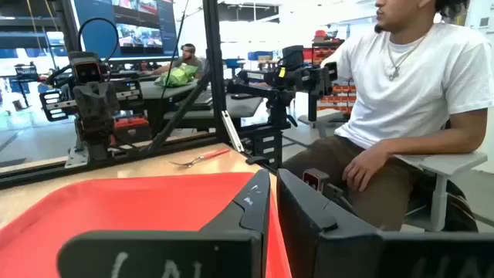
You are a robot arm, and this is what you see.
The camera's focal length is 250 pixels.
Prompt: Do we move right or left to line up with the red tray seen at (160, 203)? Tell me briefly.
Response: Left, that's it.

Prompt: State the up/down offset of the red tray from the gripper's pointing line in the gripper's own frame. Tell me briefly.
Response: The red tray is 22.7 centimeters down.

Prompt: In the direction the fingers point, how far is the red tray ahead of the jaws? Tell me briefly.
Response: About 32.4 centimeters, forward only.

